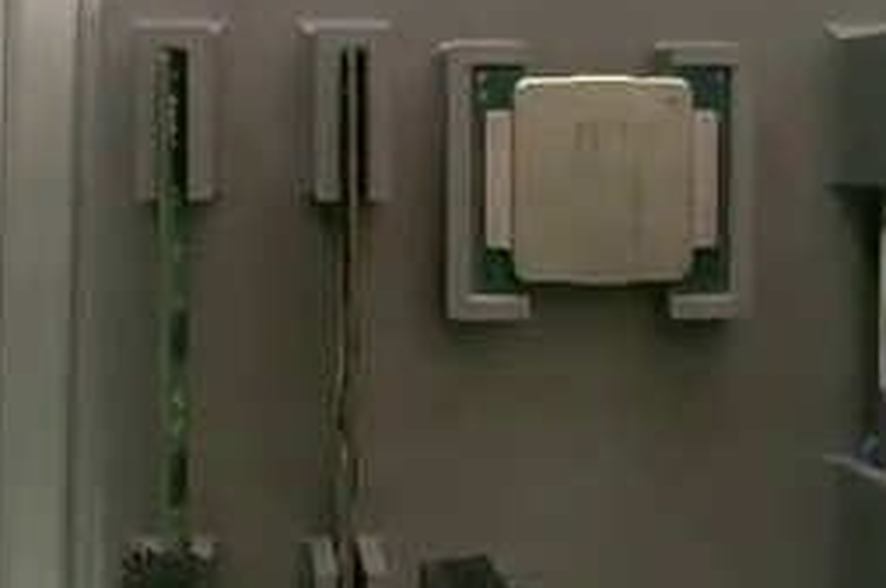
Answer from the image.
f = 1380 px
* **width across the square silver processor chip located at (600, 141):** 3.8 centimeters
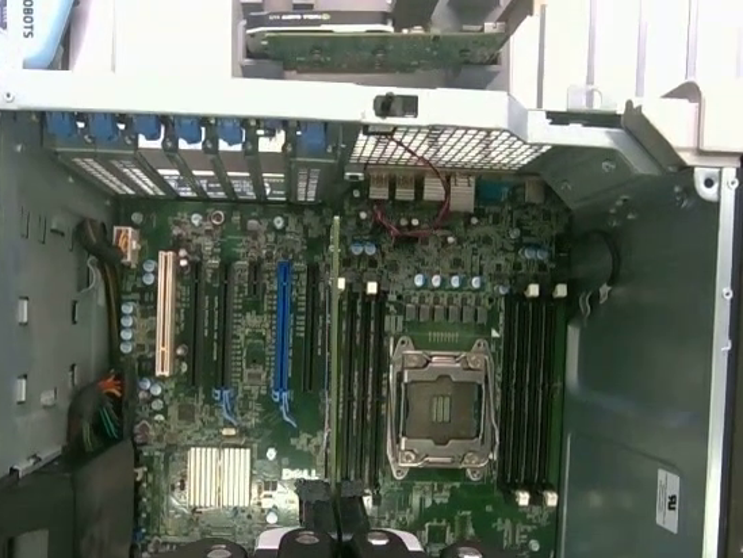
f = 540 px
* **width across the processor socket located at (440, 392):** 7.7 centimeters
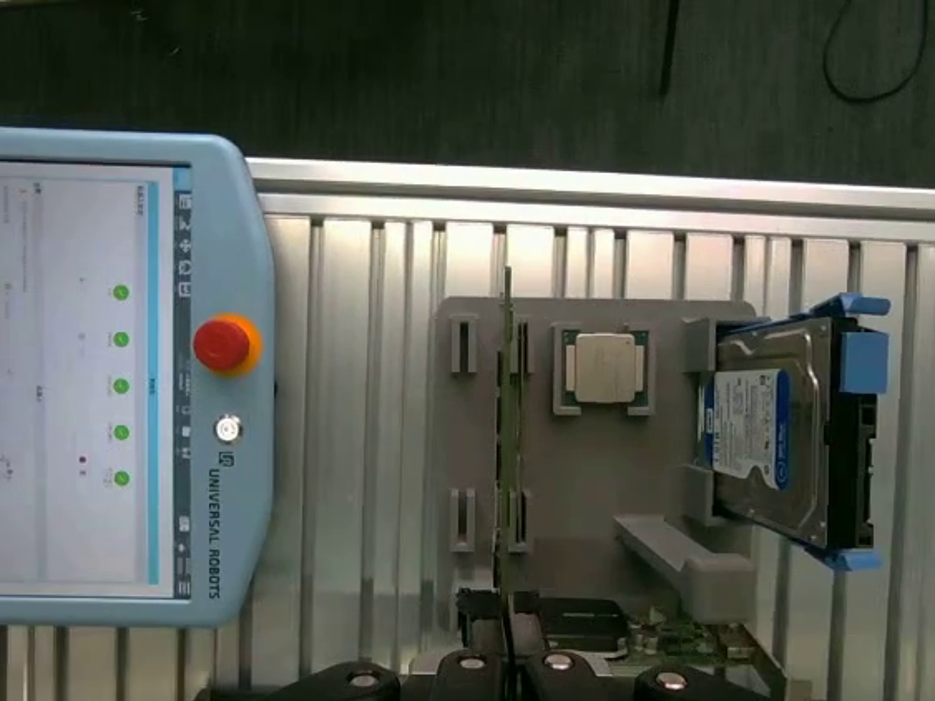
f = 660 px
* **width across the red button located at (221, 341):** 3.0 centimeters
